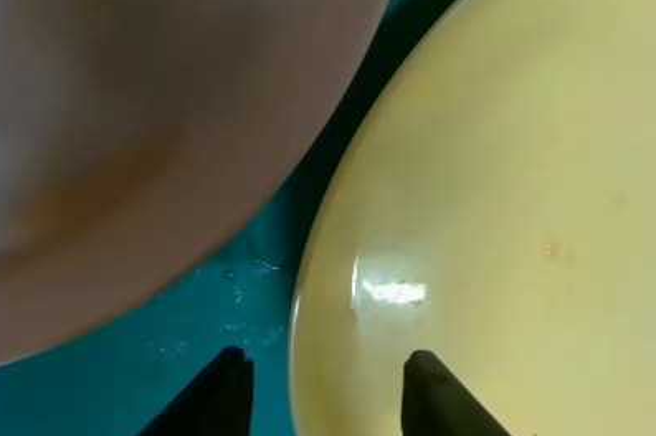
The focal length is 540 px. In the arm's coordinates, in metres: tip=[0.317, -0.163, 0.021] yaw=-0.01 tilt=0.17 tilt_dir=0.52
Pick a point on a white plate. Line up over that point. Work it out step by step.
White plate: pixel (45, 101)
Where the gripper would land: (315, 334)
Error right in the picture ≈ -0.047 m
Error up in the picture ≈ 0.046 m
Picture right, in the arm's axes = (cos(yaw), sin(yaw)) = (cos(-0.01), sin(-0.01)) = (1.000, -0.010)
Picture up, in the arm's axes = (-sin(yaw), cos(yaw)) = (0.010, 1.000)
Move = error right · picture right + error up · picture up = -0.047 · (1.000, -0.010) + 0.046 · (0.010, 1.000) = (-0.047, 0.046) m
New position = tip + move = (0.317, -0.163) + (-0.047, 0.046) = (0.270, -0.117) m
Distance to move = √((-0.047)² + 0.046²) = 0.066 m
Lined up to begin with (within 0.02 m)? 0.066 ≥ 0.02, so no
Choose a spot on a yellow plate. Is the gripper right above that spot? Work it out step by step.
Yellow plate: pixel (590, 184)
Where the gripper would land: (315, 334)
Error right in the picture ≈ 0.059 m
Error up in the picture ≈ 0.027 m
Picture right, in the arm's axes = (cos(yaw), sin(yaw)) = (cos(-0.01), sin(-0.01)) = (1.000, -0.010)
Picture up, in the arm's axes = (-sin(yaw), cos(yaw)) = (0.010, 1.000)
Move = error right · picture right + error up · picture up = 0.059 · (1.000, -0.010) + 0.027 · (0.010, 1.000) = (0.059, 0.026) m
New position = tip + move = (0.317, -0.163) + (0.059, 0.026) = (0.376, -0.137) m
Distance to move = √(0.059² + 0.026²) = 0.064 m
Lined up (within 0.02 m)? 0.064 ≥ 0.02, so no
